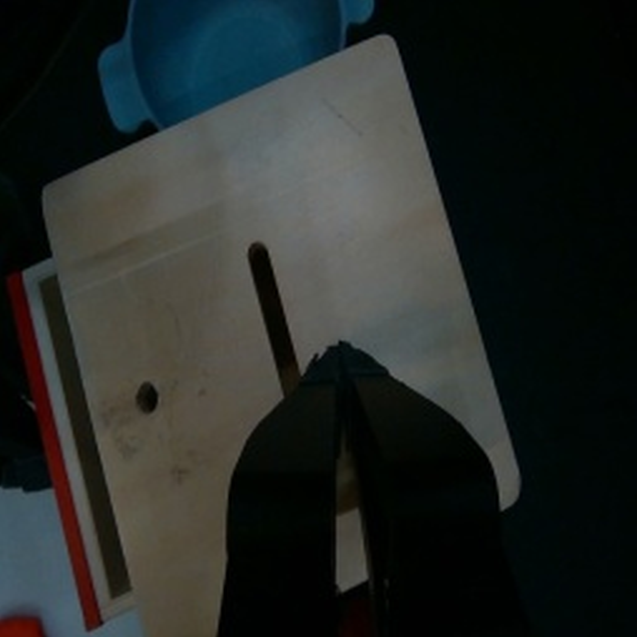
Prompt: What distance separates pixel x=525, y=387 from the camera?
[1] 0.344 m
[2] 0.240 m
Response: 2

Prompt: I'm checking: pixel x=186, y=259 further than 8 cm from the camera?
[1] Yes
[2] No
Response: 1

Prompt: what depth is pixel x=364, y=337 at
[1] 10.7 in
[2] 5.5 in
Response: 2

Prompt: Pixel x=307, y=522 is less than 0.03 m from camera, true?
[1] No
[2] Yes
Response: 1

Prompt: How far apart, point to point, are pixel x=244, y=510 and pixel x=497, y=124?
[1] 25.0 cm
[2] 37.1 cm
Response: 1

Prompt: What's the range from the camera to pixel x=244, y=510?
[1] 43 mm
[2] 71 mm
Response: 2

